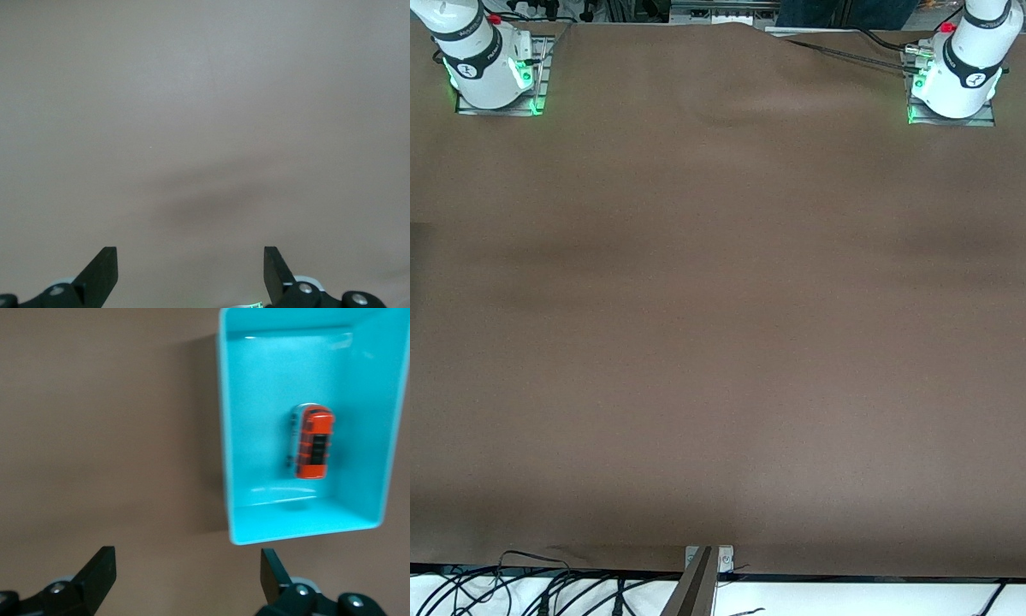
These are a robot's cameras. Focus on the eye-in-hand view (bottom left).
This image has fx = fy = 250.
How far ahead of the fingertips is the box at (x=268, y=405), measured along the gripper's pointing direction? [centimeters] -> Around 26.9 cm.
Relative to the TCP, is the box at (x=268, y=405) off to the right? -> Yes.
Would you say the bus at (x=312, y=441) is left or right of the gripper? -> Right.
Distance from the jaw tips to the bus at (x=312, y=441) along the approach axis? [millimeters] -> Around 224 mm.
